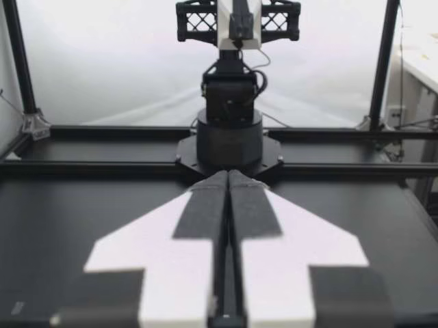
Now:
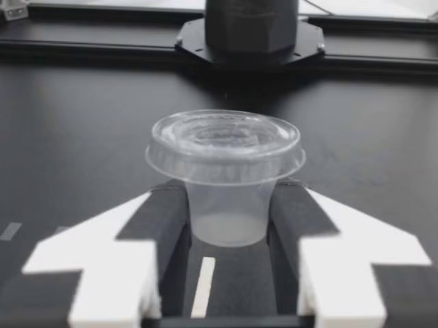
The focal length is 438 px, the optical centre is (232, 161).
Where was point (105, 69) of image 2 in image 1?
[125, 182]
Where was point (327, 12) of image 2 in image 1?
[284, 125]
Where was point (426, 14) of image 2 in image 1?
[354, 124]
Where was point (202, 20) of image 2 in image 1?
[193, 139]
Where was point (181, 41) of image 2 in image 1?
[179, 158]
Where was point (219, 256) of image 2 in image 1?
[232, 313]
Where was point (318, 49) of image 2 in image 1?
[278, 160]
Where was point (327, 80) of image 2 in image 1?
[287, 184]
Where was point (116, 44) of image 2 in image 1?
[131, 161]
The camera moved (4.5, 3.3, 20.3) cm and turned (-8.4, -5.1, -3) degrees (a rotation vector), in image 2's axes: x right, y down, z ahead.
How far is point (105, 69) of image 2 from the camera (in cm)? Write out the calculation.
In image 1: (125, 182)
Lens distortion: small
Corrected for the turn = (125, 182) rotated by (8.4, 5.1, 3) degrees = (166, 113)
Shift in x = 166 − 105 = 61 px
Pixels from centre = 166 − 232 = -66 px
Depth = (focal length × move right − pixels from centre × move ahead) ÷ shift = (438 × 4.5 − (-66) × 20.3) ÷ 61 = (1971 − (-1339.8)) ÷ 61 = 3310.8 ÷ 61 = 54.3 cm
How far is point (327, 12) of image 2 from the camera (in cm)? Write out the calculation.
In image 1: (284, 125)
Lens distortion: small
Corrected for the turn = (284, 125) rotated by (8.4, 5.1, 3) degrees = (329, 62)
Shift in y = 62 − 12 = 50 px
Pixels from centre = 62 − 161 = -99 px
Depth = (focal length × move down − pixels from centre × move ahead) ÷ shift = (438 × 3.3 − (-99) × 20.3) ÷ 50 = (1445.4 − (-2009.7)) ÷ 50 = 3455.1 ÷ 50 = 69.1 cm
